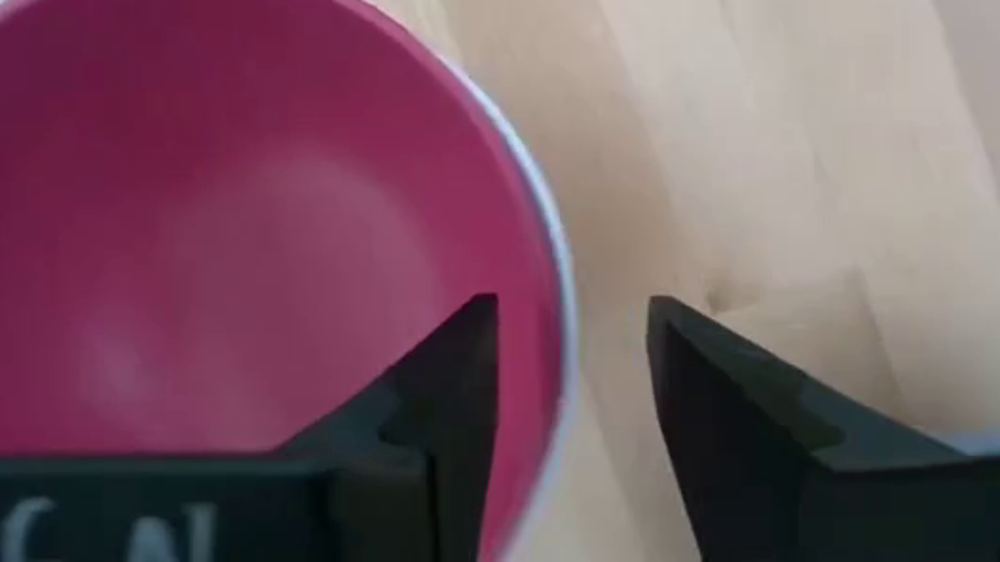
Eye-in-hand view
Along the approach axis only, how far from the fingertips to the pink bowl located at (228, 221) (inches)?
Approximately 2.5 inches.
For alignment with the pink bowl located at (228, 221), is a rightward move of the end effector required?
No
